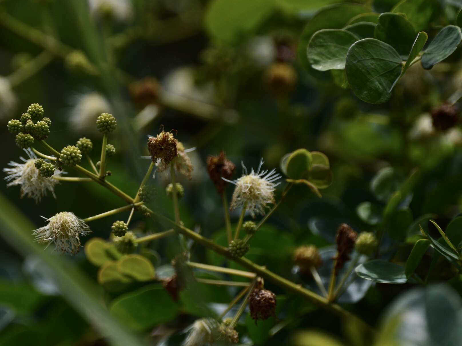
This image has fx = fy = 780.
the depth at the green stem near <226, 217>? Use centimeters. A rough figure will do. 22
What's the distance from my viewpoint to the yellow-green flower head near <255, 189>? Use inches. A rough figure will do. 9
